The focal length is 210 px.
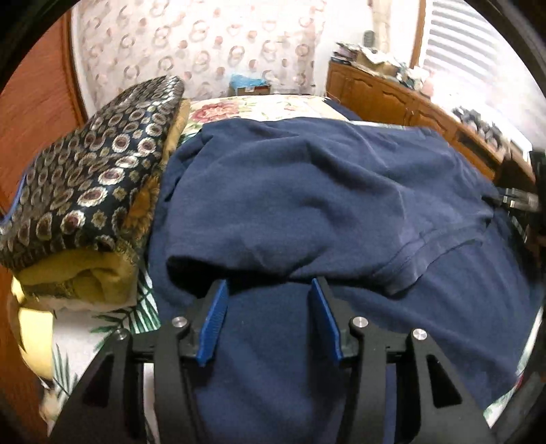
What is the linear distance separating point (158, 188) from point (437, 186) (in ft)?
0.976

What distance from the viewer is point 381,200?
150 millimetres

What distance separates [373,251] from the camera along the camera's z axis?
0.412ft

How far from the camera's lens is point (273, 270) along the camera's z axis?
118 millimetres

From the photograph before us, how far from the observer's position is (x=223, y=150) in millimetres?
186

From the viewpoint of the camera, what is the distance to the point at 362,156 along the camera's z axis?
0.192 m

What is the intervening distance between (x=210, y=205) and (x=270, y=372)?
109mm

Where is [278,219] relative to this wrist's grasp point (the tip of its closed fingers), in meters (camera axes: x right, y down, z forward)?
(0.005, -0.039, 0.005)

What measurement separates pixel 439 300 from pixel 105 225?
21.0 centimetres

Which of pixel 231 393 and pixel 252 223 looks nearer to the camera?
pixel 231 393

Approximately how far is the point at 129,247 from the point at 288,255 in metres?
0.094

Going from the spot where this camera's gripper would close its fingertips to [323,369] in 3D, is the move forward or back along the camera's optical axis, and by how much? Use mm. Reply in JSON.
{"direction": "back", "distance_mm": 41}

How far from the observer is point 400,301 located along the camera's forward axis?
0.117 metres

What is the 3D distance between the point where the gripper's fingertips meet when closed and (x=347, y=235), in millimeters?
59

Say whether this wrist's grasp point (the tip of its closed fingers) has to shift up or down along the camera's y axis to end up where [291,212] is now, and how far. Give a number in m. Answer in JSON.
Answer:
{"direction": "up", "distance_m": 0.044}

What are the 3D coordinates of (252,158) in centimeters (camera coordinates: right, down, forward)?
(-1.6, -5.7, 17.1)

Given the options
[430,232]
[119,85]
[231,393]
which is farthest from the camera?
[119,85]

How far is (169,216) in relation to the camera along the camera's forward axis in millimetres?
130

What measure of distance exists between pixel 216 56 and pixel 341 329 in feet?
6.471

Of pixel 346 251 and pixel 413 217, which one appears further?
pixel 413 217

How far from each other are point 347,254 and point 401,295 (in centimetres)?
5.2

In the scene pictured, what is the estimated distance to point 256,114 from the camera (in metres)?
0.943

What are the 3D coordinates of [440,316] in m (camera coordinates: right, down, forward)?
(0.120, 0.064, 0.102)

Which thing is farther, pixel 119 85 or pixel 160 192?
pixel 119 85

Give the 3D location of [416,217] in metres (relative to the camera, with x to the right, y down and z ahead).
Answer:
(0.128, -0.008, 0.153)

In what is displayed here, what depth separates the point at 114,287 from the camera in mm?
87

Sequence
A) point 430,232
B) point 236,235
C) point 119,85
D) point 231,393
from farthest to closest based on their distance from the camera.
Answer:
point 119,85, point 430,232, point 236,235, point 231,393
